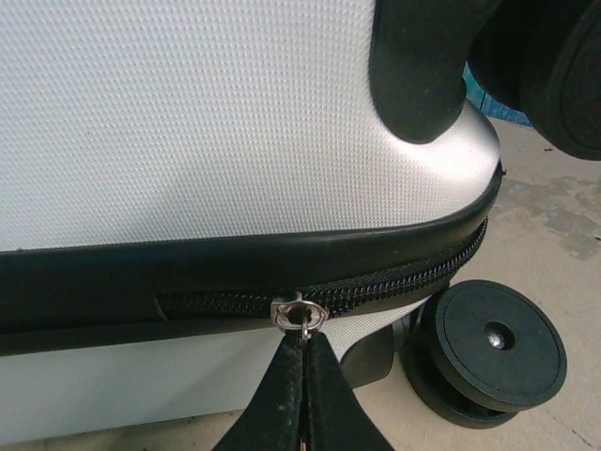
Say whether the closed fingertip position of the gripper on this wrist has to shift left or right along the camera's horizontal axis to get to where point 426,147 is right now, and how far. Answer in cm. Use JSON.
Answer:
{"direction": "right", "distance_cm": 2.7}

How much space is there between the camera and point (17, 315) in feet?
0.28

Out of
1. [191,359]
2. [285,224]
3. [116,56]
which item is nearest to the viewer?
[116,56]

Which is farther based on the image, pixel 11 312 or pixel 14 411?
pixel 14 411

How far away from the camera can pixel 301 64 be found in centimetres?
6.6

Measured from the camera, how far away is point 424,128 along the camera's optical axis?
7.9 cm

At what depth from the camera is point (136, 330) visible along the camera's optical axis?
9.2 cm

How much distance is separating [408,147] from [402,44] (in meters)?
0.02

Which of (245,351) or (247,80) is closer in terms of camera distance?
(247,80)

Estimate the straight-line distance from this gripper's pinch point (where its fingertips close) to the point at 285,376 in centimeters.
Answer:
2.7

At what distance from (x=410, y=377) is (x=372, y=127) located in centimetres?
14.9

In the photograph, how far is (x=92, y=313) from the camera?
87 mm

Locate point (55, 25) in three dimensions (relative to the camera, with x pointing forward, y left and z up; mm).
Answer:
(60, 41, 33)

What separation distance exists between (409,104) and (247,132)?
1.30 inches

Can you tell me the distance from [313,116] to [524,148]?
0.40 meters

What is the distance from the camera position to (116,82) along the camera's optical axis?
2.58 inches

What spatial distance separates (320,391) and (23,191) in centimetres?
7.1

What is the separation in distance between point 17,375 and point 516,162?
41.4 centimetres

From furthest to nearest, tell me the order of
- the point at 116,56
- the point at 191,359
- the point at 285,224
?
the point at 191,359, the point at 285,224, the point at 116,56

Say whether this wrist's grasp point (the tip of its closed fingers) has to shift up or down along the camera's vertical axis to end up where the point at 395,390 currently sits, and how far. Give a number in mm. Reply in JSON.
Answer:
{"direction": "down", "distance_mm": 50}

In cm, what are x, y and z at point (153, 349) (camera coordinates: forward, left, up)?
(11.7, 4.8, -4.0)

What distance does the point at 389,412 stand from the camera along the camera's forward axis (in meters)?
0.17

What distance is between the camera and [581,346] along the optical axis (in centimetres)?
20.5

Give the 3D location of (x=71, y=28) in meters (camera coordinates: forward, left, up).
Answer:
(0.060, 0.038, 0.033)

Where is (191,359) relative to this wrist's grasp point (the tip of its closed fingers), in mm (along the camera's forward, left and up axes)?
(29, 39, -12)

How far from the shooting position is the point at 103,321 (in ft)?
0.29

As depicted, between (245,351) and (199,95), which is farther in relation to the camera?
(245,351)
